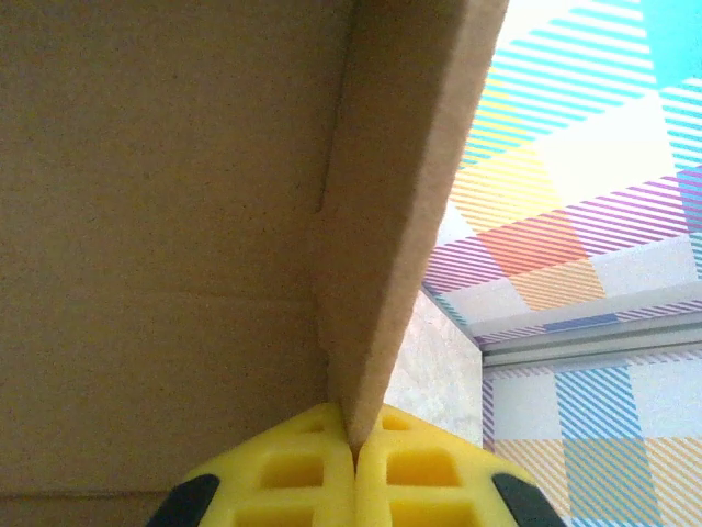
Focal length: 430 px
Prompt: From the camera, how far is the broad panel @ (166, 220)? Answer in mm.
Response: 122 mm from the camera.

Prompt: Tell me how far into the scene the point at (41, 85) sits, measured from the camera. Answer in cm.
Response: 10.4 cm, roughly.

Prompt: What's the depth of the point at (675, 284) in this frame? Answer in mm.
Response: Somewhere near 473 mm.

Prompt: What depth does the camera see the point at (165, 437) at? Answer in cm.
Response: Roughly 14.5 cm.

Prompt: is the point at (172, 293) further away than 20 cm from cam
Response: no

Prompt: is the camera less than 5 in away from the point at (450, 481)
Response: yes

